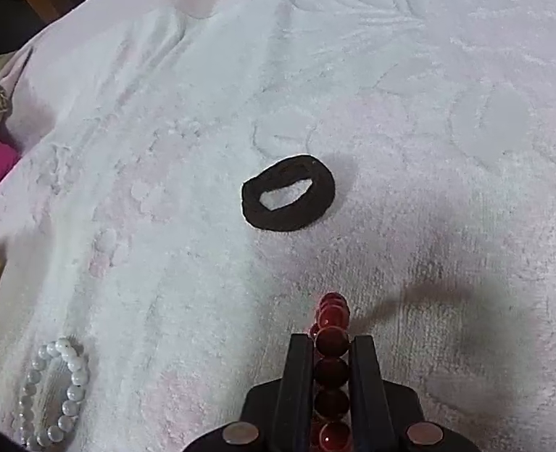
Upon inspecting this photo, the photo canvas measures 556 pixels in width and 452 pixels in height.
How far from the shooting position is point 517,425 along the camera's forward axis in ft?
0.387

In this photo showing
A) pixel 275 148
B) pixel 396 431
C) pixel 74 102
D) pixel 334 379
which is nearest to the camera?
pixel 396 431

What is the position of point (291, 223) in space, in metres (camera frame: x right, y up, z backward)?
(0.006, 0.001, -0.208)

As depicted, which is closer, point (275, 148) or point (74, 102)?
point (275, 148)

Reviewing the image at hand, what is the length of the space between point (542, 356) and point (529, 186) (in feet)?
0.242

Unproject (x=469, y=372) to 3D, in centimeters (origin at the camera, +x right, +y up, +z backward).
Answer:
(6.4, -5.0, -13.6)

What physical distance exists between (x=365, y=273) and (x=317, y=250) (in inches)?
1.07

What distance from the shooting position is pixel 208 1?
1.733 feet

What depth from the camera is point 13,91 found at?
0.650 metres

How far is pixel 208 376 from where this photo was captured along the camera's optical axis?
0.615 ft

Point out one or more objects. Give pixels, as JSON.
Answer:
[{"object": "white bracelet", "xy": [56, 395]}, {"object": "red bead bracelet", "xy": [332, 402]}]

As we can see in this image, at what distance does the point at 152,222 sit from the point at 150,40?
0.337 metres

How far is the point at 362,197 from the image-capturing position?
0.202 m

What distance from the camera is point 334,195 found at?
0.206 metres

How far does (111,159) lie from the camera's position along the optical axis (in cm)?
36.2

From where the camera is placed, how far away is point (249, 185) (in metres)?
0.230

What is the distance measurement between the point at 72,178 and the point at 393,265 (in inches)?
12.92

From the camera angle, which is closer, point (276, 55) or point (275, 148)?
point (275, 148)
